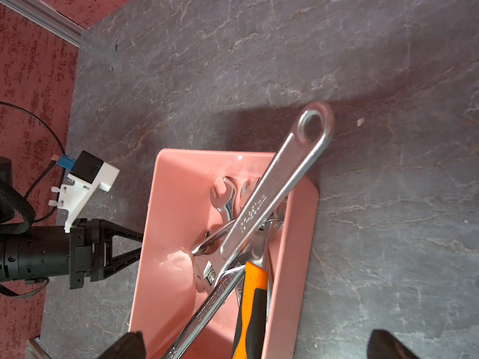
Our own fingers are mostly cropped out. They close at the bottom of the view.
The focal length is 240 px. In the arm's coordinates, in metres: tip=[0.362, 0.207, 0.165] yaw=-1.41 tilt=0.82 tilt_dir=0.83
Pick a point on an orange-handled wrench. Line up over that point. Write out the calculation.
Orange-handled wrench: pixel (247, 333)
Spot straight below the gripper: (346, 291)
Gap right in the picture ≈ -0.066 m
Gap up in the picture ≈ -0.030 m
Picture right, in the arm's axes = (cos(yaw), sin(yaw)) = (cos(-1.41), sin(-1.41)) = (0.160, -0.987)
Picture up, in the arm's axes = (-sin(yaw), cos(yaw)) = (0.987, 0.160)
Move = gap right · picture right + gap up · picture up = -0.066 · (0.160, -0.987) + (-0.030) · (0.987, 0.160) = (-0.040, 0.060) m
New position = tip + move = (0.362, 0.207) + (-0.040, 0.060) = (0.322, 0.267) m
Length of the move = √((-0.040)² + 0.060²) = 0.072 m
Lined up to begin with (within 0.02 m)? 0.072 ≥ 0.02, so no
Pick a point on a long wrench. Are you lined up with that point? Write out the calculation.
Long wrench: pixel (270, 207)
Spot straight below the gripper: (346, 291)
Gap right in the picture ≈ -0.033 m
Gap up in the picture ≈ 0.064 m
Picture right, in the arm's axes = (cos(yaw), sin(yaw)) = (cos(-1.41), sin(-1.41)) = (0.160, -0.987)
Picture up, in the arm's axes = (-sin(yaw), cos(yaw)) = (0.987, 0.160)
Move = gap right · picture right + gap up · picture up = -0.033 · (0.160, -0.987) + 0.064 · (0.987, 0.160) = (0.058, 0.043) m
New position = tip + move = (0.362, 0.207) + (0.058, 0.043) = (0.420, 0.250) m
Length of the move = √(0.058² + 0.043²) = 0.072 m
Lined up (within 0.02 m)? 0.072 ≥ 0.02, so no
